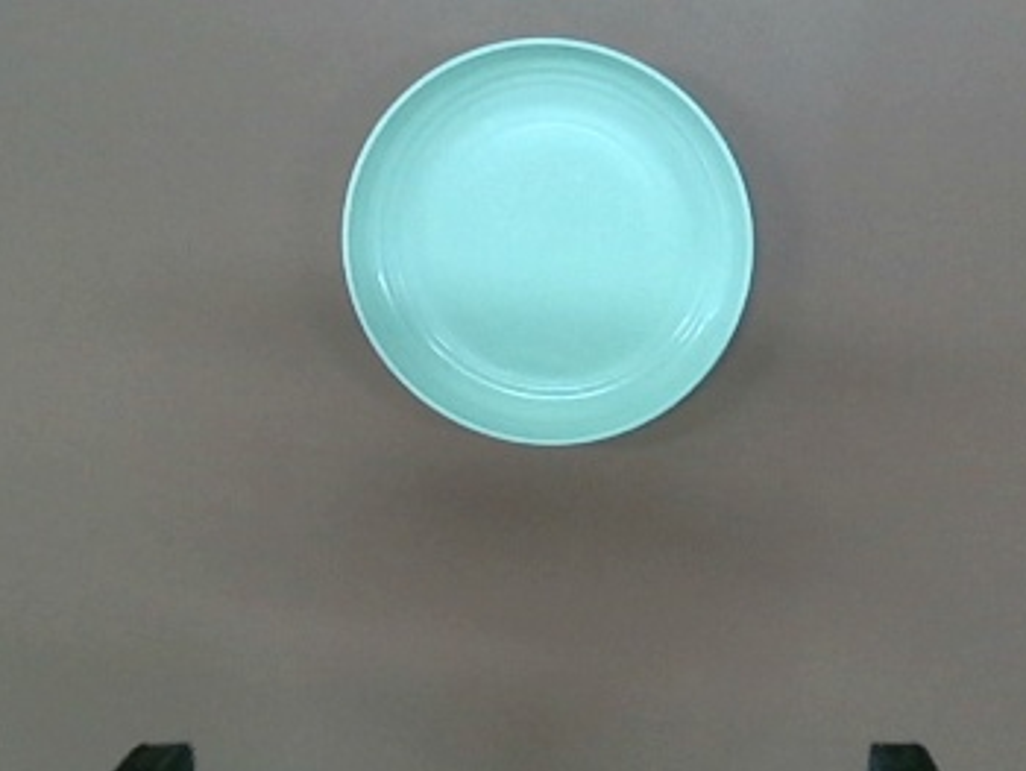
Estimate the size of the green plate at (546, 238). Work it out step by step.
Real size ≈ 19.9 cm
Edges: (341, 243), (754, 243)
Apparent size = 754 - 341 = 413 px
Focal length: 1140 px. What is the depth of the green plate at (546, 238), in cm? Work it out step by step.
Distance from the camera = focal length * real size / apparent size = 1140 * 19.9 / 413 = 54.9 cm
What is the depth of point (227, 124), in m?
0.56
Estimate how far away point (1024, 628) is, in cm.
61.2
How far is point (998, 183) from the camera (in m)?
0.56
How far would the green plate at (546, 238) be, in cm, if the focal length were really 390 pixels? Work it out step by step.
Distance from the camera = focal length * real size / apparent size = 390 * 19.9 / 413 = 18.8 cm
